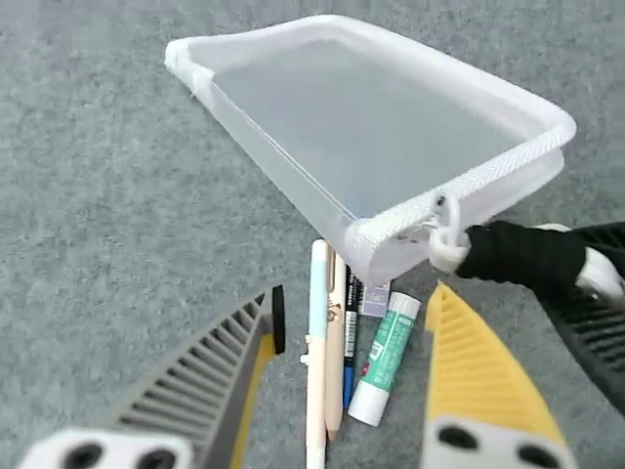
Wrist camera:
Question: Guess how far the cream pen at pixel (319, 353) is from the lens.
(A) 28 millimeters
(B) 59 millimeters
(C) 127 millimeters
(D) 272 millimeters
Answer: (D) 272 millimeters

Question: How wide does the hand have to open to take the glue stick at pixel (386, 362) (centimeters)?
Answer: 1.9 centimeters

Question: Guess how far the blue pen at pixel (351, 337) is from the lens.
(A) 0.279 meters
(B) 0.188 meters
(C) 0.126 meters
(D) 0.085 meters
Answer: (A) 0.279 meters

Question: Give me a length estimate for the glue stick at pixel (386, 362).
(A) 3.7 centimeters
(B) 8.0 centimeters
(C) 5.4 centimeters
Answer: (B) 8.0 centimeters

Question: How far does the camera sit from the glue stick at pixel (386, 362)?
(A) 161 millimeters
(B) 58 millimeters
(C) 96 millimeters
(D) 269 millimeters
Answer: (D) 269 millimeters

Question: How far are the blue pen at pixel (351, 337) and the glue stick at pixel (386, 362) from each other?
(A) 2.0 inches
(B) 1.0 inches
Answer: (B) 1.0 inches

